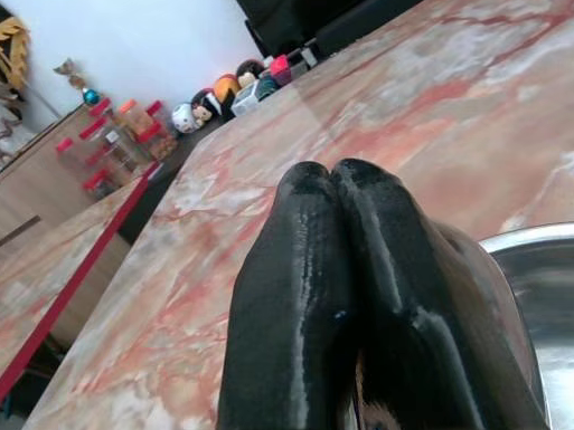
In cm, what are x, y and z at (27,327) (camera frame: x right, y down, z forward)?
(-38.7, 16.8, 67.6)

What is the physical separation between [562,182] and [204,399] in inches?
10.44

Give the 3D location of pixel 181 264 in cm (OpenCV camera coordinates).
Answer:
(-11.8, 5.5, 51.1)

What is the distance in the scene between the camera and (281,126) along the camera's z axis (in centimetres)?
66.9

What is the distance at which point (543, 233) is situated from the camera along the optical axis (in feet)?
0.594

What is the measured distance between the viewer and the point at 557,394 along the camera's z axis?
0.170m

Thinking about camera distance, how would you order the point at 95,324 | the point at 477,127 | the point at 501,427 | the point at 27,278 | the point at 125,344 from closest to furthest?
the point at 501,427 < the point at 477,127 < the point at 125,344 < the point at 95,324 < the point at 27,278

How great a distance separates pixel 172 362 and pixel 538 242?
0.291m

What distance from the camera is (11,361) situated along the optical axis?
613mm

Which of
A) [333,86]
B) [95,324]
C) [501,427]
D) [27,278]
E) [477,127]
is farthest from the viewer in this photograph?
[27,278]

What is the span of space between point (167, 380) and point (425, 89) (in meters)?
0.370

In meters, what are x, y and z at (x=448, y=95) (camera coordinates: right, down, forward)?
(0.153, -0.114, 0.428)

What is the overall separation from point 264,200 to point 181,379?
219mm

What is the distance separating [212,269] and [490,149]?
275mm

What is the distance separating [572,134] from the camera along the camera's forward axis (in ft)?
0.943

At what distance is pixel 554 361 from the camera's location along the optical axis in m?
0.176

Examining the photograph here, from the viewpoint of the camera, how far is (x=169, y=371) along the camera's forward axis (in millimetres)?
361

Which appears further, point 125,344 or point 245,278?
point 125,344

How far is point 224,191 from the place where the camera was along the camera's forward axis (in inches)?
23.88

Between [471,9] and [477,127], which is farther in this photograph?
[471,9]

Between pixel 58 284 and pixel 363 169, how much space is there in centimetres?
78.6

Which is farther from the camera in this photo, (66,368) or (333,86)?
(333,86)

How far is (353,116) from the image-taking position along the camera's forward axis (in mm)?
530
